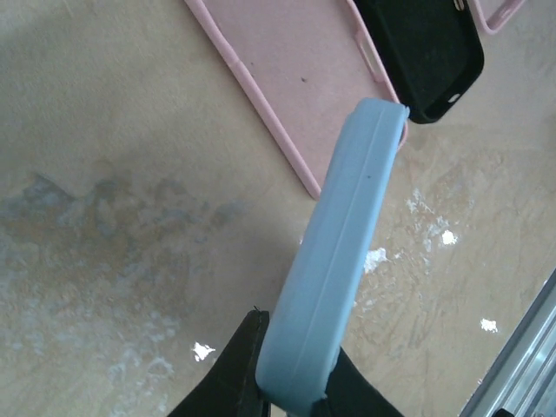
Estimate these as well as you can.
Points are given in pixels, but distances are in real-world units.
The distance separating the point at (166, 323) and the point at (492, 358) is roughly 29.4 cm.
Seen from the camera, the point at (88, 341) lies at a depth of 14.5 cm.
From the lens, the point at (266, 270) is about 18.2 cm away.
